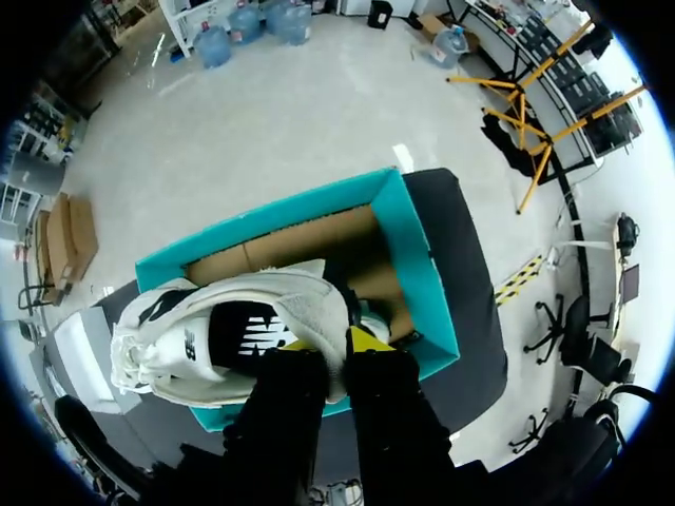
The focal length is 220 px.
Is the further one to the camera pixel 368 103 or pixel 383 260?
pixel 368 103

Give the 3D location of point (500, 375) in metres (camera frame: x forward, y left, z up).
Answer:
(0.430, -0.454, -0.360)

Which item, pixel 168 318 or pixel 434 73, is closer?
pixel 168 318

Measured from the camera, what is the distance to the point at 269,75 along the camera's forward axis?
125.7cm

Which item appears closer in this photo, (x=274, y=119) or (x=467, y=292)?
(x=467, y=292)

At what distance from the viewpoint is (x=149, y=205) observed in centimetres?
109.6

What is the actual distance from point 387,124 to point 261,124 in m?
0.825

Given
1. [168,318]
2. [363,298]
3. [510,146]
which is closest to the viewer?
[168,318]

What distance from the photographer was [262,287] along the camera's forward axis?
0.106 metres

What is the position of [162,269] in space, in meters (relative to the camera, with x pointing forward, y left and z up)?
(0.294, 0.302, -0.036)

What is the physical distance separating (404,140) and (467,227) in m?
1.078

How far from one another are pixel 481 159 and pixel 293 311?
5.973 ft

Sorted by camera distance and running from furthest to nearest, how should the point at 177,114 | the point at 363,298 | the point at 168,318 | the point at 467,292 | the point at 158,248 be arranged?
the point at 177,114 → the point at 158,248 → the point at 467,292 → the point at 363,298 → the point at 168,318

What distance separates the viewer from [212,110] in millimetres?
1191

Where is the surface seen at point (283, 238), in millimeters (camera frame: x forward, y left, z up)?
(400, 103, 18)

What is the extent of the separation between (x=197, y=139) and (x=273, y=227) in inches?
54.06

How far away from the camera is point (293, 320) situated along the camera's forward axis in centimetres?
9.4

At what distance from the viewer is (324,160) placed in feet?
4.033

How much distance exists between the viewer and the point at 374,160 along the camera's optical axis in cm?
126.0

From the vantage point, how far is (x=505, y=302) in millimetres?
1287

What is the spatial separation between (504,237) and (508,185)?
461mm

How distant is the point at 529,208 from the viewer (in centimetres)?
138.7

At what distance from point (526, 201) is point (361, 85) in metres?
1.549
